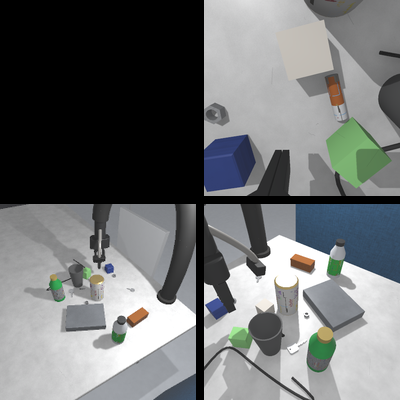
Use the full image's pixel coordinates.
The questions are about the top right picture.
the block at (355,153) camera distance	13.5 cm
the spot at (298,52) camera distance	12.2 cm
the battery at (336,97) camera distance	15.6 cm
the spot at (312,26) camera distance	11.7 cm
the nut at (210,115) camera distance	17.6 cm
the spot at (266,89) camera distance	17.1 cm
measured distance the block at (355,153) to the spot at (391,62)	10.3 cm
